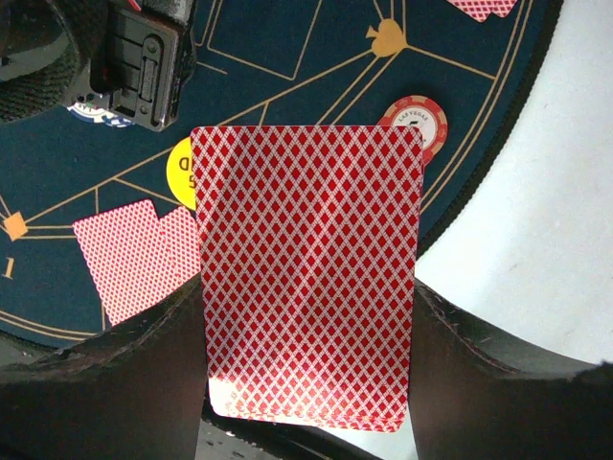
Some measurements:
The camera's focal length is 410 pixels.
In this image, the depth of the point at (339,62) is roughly 25.7 cm.
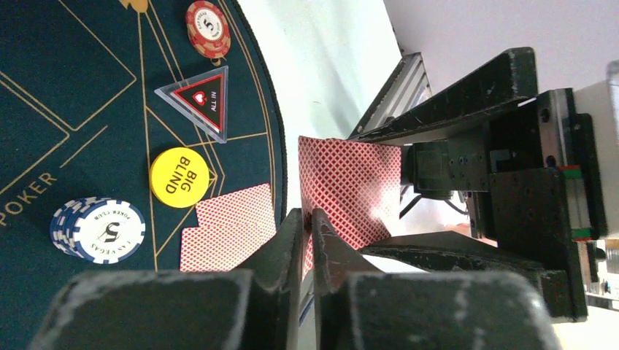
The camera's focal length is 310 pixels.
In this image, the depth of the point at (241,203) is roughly 31.3 cm.
